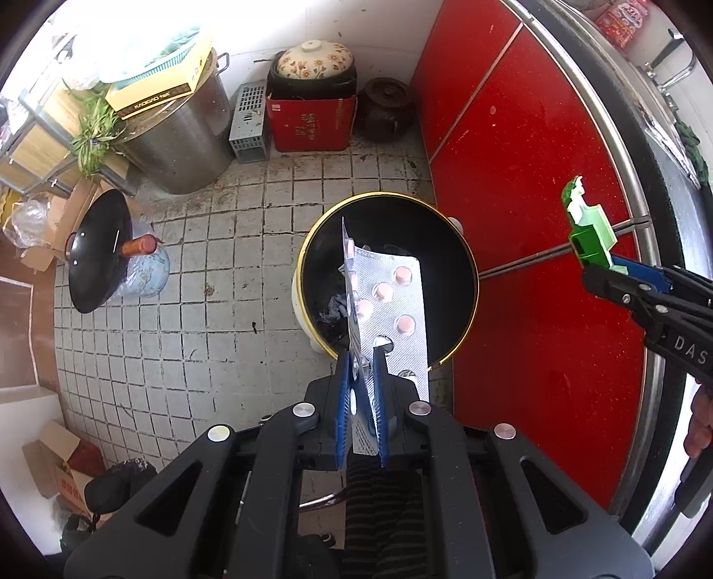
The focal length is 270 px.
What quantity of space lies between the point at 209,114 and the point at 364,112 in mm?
482

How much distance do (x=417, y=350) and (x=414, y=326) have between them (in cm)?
1.2

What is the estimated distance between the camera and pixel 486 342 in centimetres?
53.9

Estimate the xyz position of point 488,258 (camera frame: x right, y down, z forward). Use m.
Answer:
(0.277, -0.064, 0.520)

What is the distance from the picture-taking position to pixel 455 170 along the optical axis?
24.16 inches

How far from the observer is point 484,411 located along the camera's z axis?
52.9 cm

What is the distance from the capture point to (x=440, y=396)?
0.786 meters

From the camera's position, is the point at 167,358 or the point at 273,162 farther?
the point at 273,162

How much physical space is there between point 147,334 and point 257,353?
0.427 m

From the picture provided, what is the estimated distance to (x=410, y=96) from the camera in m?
0.724

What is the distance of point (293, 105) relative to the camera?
2.048 feet

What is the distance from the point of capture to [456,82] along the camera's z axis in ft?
1.649

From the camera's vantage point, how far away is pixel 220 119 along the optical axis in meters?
0.646

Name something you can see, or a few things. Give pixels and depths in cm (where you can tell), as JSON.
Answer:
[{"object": "round trash bin", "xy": [463, 263], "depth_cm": 36.4}, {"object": "black wok lid", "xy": [100, 249]}, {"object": "red box", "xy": [311, 124], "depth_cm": 71.8}, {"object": "green toy", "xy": [588, 227]}, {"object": "red cabinet", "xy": [534, 177], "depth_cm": 34.2}, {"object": "dark jar", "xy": [385, 109], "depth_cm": 71.7}]

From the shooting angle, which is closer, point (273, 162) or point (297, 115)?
point (297, 115)

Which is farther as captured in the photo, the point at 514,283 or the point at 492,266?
the point at 492,266

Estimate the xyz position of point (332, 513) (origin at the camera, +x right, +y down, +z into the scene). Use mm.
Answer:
(-79, 754, 685)

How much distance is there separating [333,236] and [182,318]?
67.2 centimetres
